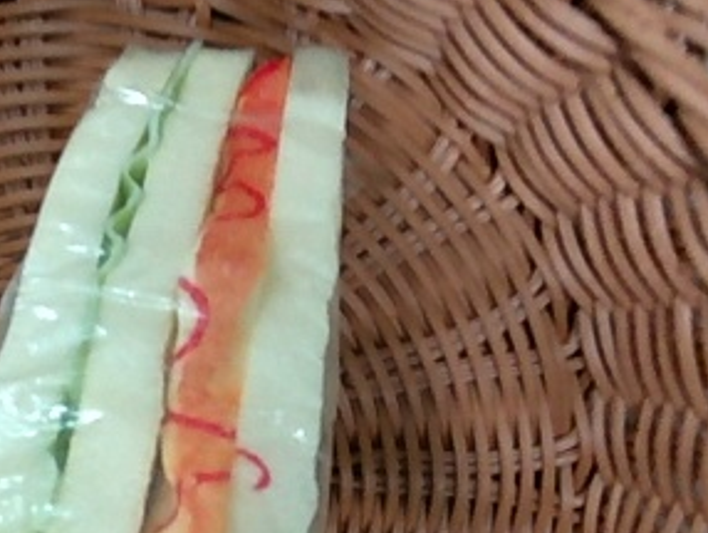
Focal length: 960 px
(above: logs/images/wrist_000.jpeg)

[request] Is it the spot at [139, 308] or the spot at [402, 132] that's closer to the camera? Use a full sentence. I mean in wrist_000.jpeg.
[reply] Between the spot at [139, 308] and the spot at [402, 132], the one that comes first in depth is the spot at [139, 308].
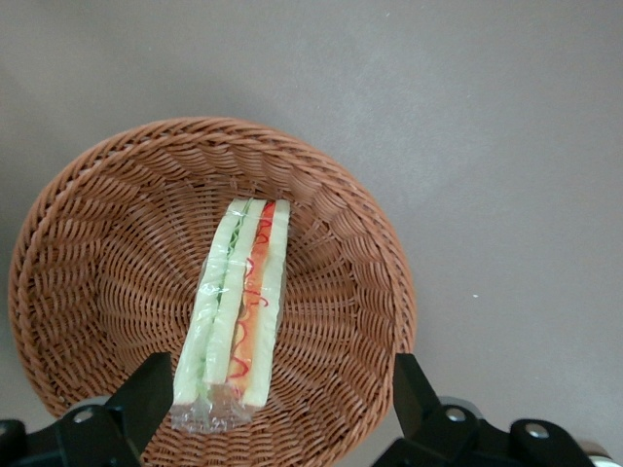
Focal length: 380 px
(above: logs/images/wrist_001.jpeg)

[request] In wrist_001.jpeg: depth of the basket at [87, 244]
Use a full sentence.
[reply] The depth of the basket at [87, 244] is 29.2 cm.
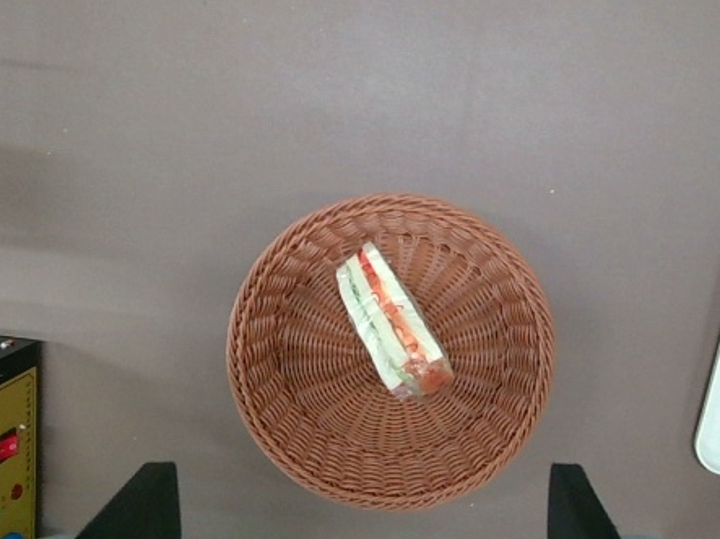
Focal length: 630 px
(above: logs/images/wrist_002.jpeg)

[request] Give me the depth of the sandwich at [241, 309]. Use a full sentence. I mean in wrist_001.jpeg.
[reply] Seen from the camera, the sandwich at [241, 309] lies at a depth of 22.4 cm.
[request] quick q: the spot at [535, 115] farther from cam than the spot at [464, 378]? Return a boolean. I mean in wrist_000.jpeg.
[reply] False
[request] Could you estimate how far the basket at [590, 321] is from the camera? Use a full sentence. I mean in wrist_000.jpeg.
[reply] The basket at [590, 321] is at a depth of 20.2 cm.
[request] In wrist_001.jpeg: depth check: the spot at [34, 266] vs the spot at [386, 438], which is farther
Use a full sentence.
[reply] Comparing the spot at [386, 438] and the spot at [34, 266], the more distant object is the spot at [386, 438].
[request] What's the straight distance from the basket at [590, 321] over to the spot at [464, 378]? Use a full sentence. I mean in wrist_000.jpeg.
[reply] The segment joining the basket at [590, 321] and the spot at [464, 378] has a length of 2.8 cm.
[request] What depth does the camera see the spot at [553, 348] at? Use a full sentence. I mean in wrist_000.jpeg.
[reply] The camera is separated from the spot at [553, 348] by 20.6 cm.
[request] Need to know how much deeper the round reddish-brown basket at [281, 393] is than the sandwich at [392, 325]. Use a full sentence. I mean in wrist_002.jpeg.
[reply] Measured from the camera, the round reddish-brown basket at [281, 393] sits behind the sandwich at [392, 325] by 9.8 cm.
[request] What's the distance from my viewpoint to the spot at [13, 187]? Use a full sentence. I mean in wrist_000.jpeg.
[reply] Looking through the camera, the spot at [13, 187] is about 19.8 cm away.
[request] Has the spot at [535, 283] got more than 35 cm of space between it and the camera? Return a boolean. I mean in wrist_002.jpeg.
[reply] True
